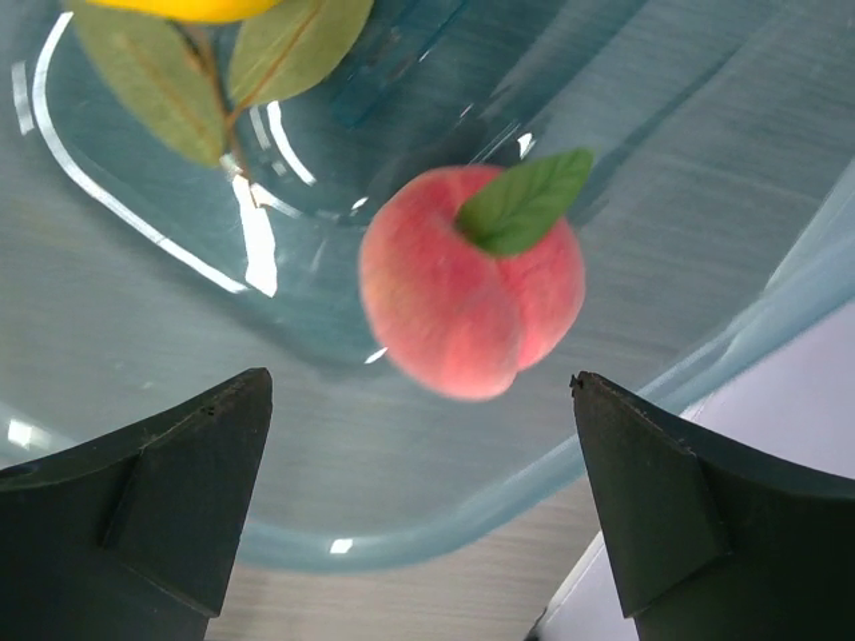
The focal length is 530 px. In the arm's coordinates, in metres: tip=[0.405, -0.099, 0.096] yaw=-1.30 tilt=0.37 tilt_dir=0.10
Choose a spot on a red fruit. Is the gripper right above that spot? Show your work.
Red fruit: pixel (461, 317)
Going straight down, the gripper lands at: (417, 360)
Offset right in the image ≈ 0.013 m
Offset up in the image ≈ 0.016 m
Image right, in the arm's axes = (cos(yaw), sin(yaw)) = (cos(-1.30), sin(-1.30)) = (0.267, -0.964)
Image up, in the arm's axes = (-sin(yaw), cos(yaw)) = (0.964, 0.267)
Move = offset right × image right + offset up × image up = 0.013 × (0.267, -0.964) + 0.016 × (0.964, 0.267) = (0.019, -0.008) m
New position = tip + move = (0.405, -0.099) + (0.019, -0.008) = (0.424, -0.107) m
Length of the move = √(0.019² + (-0.008)²) = 0.021 m
Lined up (within 0.02 m)? 0.021 ≥ 0.02, so no
